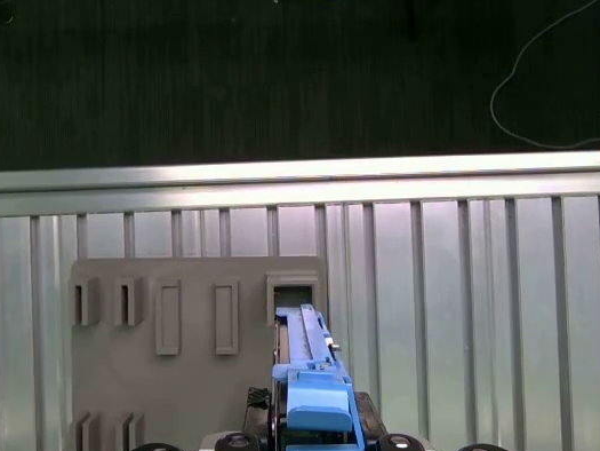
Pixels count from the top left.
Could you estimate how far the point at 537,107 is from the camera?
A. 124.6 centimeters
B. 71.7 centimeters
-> A
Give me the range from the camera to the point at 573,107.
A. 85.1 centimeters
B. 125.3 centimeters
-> B
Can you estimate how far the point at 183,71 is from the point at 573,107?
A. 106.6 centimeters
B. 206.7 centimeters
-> A
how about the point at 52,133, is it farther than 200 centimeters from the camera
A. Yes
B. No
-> B
